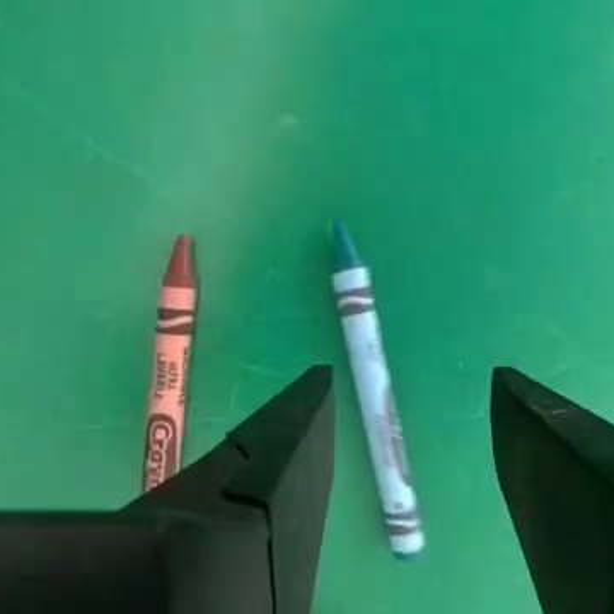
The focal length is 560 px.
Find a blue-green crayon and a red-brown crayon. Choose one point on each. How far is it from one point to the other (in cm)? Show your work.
Blue-green crayon: at (376, 401), depth ≈ 14.6 cm
Red-brown crayon: at (173, 365), depth ≈ 13.7 cm
Offset in the image plane ≈ 5.1 cm
Depth offset = 14.6 − 13.7 = 0.9 cm
Distance = √(offset in the image plane² + depth offset²) = √(5.1² + 0.9²) = 5.2 cm
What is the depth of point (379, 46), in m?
0.147
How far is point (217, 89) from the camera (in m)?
0.140
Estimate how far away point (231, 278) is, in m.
0.143
